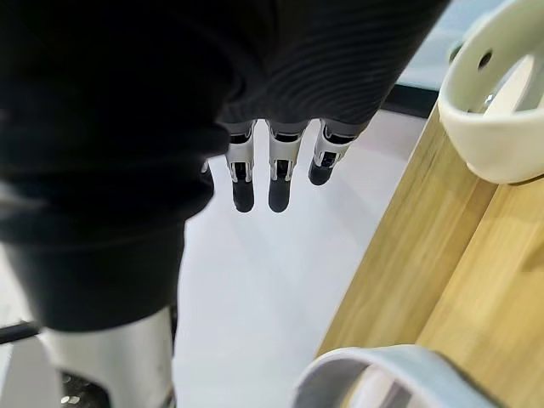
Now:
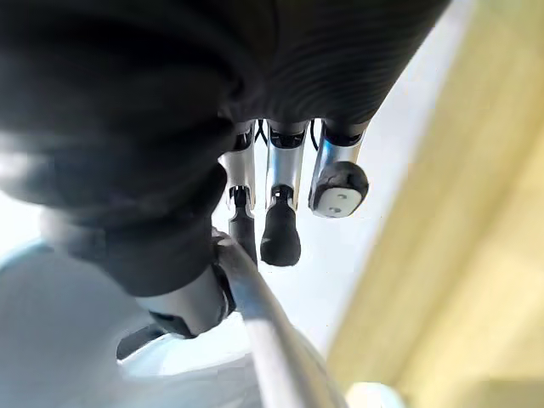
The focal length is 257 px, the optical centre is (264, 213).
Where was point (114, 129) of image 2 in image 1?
on the gripper
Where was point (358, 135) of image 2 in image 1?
on the gripper
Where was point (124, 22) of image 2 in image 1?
on the gripper
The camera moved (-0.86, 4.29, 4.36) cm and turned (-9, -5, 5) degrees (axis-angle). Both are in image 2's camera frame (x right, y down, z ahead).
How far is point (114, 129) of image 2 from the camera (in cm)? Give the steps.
Same point in image 1: it moves with the camera, so can't triangulate
Depth by eye ≈ 4.2 cm
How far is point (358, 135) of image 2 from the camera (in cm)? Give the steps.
Same point in image 1: it moves with the camera, so can't triangulate
Depth by eye ≈ 9.6 cm
